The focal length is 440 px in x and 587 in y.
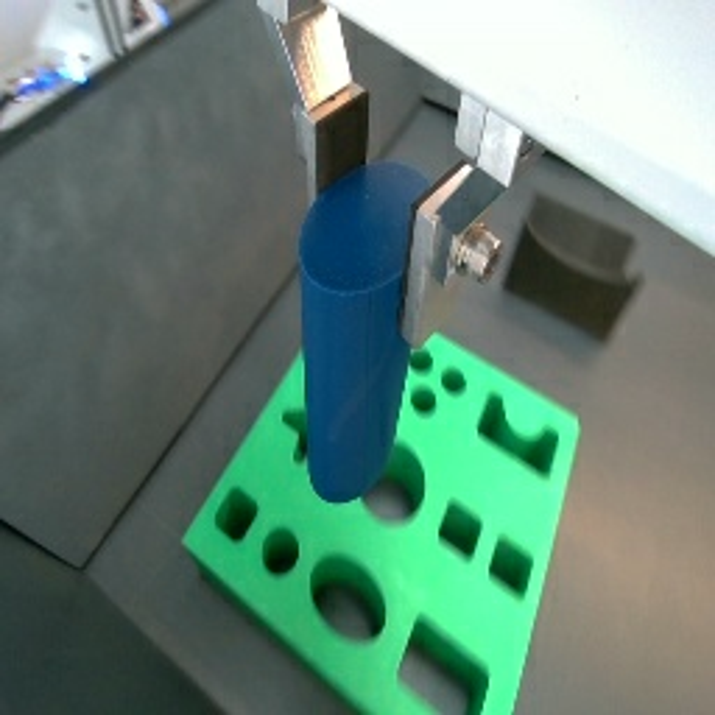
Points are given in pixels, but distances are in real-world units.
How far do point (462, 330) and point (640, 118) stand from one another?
41.8 cm

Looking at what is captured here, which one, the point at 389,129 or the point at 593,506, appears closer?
the point at 593,506

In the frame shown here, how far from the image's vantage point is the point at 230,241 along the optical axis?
0.444 metres

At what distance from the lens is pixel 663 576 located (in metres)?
0.357

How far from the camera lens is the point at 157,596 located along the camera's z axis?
338mm

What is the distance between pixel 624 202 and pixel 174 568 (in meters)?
0.630

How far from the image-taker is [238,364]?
1.446ft

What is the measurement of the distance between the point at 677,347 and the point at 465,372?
0.268 m

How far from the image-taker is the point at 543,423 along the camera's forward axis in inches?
14.29

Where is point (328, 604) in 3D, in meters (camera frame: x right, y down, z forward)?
(-0.016, 0.142, 0.338)

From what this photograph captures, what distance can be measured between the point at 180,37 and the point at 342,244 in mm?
394

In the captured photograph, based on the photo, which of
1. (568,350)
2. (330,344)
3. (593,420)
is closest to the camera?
(330,344)

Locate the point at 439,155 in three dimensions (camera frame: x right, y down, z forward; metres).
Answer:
(0.128, -0.218, 0.615)

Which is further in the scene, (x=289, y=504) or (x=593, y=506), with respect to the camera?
(x=593, y=506)

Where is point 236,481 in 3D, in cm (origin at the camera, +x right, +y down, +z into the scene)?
(-8.6, 6.9, 33.1)

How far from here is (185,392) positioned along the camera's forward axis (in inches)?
15.95

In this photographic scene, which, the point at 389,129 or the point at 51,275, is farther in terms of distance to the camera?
the point at 389,129

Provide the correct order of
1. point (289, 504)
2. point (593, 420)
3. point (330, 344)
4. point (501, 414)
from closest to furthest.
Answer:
point (330, 344), point (289, 504), point (501, 414), point (593, 420)

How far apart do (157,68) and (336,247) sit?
37.3cm

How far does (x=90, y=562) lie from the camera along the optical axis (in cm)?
34.9

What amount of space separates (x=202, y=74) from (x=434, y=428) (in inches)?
13.52

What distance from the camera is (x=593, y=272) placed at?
0.435 meters

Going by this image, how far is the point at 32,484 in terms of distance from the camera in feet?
1.060
